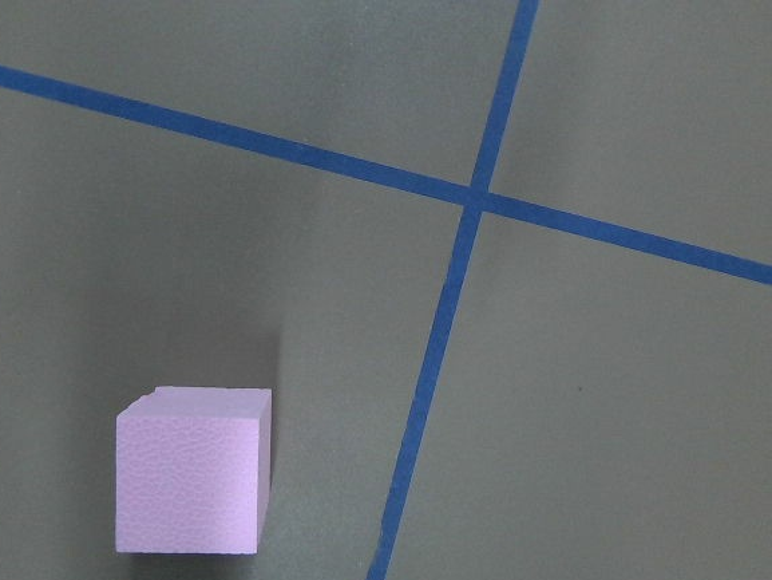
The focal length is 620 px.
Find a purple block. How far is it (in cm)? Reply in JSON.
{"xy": [193, 445], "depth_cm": 26.7}
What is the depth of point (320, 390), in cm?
33.1
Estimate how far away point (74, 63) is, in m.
0.310
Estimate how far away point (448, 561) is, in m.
0.344
